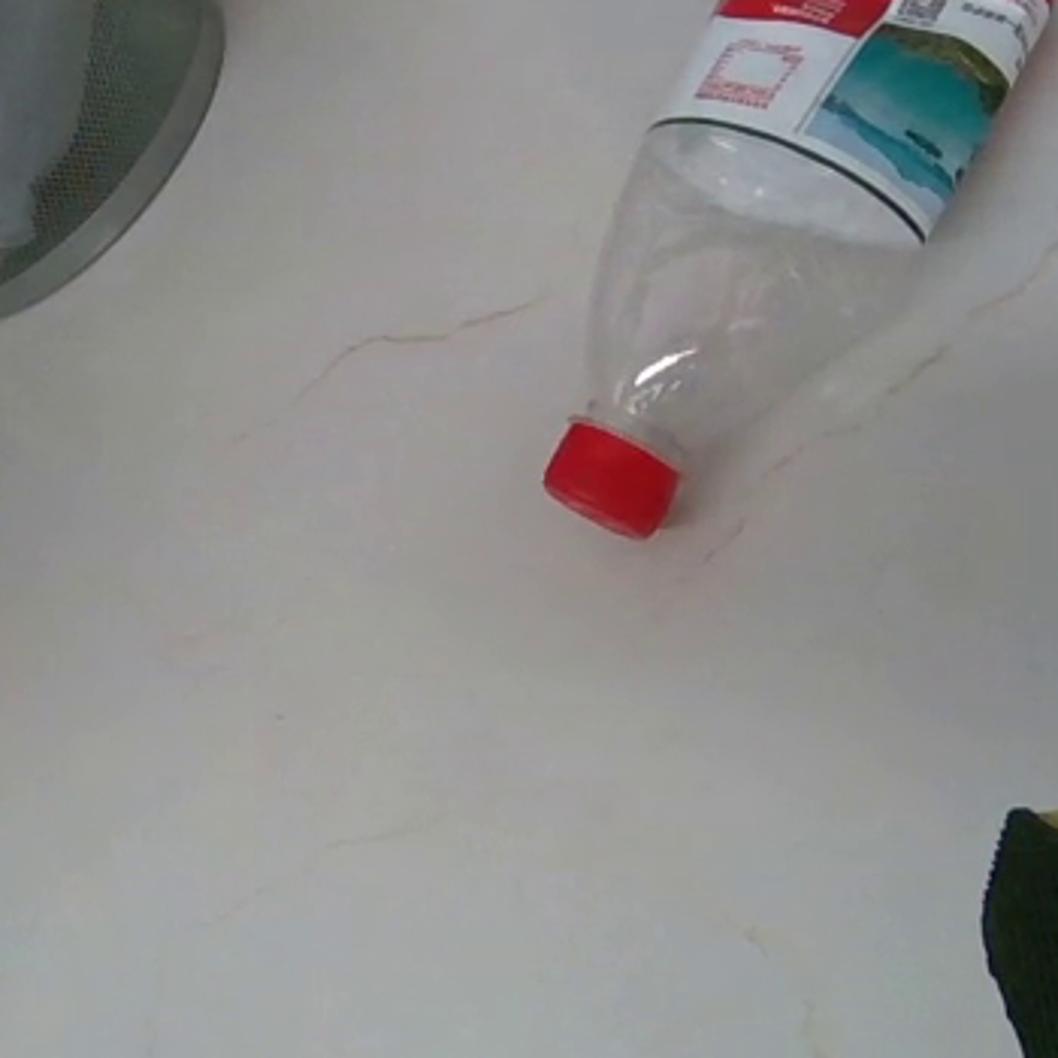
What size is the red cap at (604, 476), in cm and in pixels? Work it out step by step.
True size ≈ 3.0 cm
Edge pixels: (558, 454), (669, 509)
Size in pixels = √((669 − 558)² + (509 − 454)²) = 124 px
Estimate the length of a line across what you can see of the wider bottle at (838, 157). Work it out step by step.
True size ≈ 7.4 cm
Edge pixels: (683, 76), (940, 210)
Size in pixels = √((940 − 683)² + (210 − 76)²) = 290 px
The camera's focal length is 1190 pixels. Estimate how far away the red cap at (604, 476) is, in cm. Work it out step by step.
Distance from the camera = focal length × true size ÷ size in pixels = 1190 × 3.0 ÷ 124 = 28.8 cm
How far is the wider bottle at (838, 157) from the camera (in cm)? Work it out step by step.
Distance from the camera = focal length × true size ÷ size in pixels = 1190 × 7.4 ÷ 290 = 30.4 cm
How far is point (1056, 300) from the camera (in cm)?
28.4
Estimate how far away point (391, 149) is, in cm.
45.1
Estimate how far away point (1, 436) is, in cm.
50.1
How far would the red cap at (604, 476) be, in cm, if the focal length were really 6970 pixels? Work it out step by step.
Distance from the camera = focal length × true size ÷ size in pixels = 6970 × 3.0 ÷ 124 = 168.6 cm
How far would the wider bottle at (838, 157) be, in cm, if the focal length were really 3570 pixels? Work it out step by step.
Distance from the camera = focal length × true size ÷ size in pixels = 3570 × 7.4 ÷ 290 = 91.1 cm
